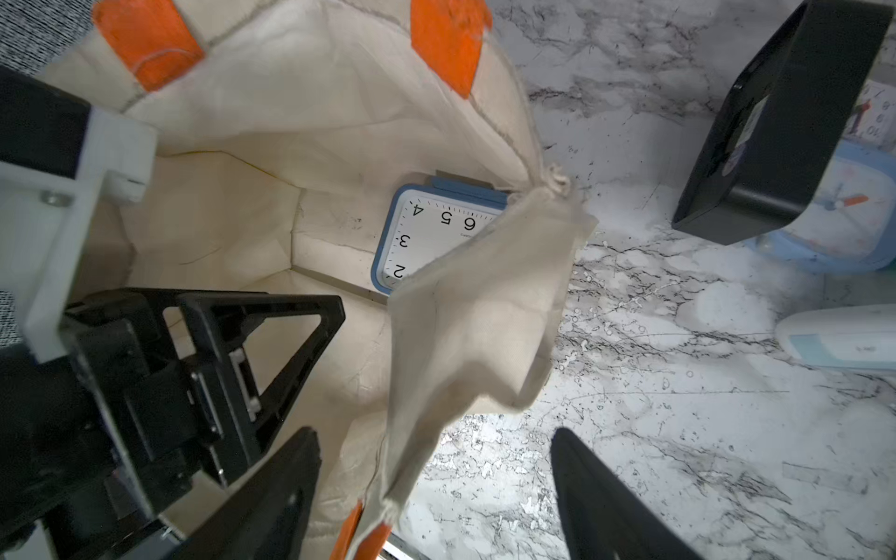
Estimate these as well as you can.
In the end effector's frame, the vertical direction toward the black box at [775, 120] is up.
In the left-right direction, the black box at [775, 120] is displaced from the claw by 22 cm to the right.
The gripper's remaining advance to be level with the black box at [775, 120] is 17 cm.
